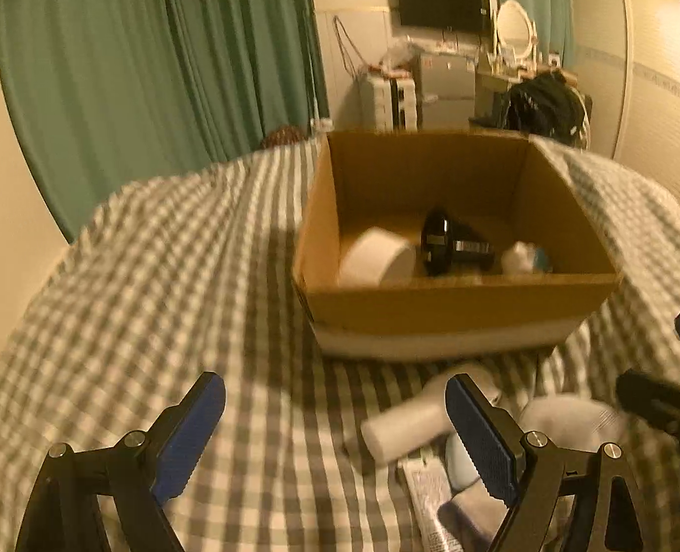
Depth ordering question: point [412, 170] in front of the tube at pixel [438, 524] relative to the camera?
no

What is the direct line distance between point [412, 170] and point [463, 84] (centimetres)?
about 182.8 centimetres

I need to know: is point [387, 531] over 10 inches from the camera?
no

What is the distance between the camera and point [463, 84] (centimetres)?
about 154.7 centimetres

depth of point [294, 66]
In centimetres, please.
about 174.9 centimetres

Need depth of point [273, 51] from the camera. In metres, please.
about 1.670 metres

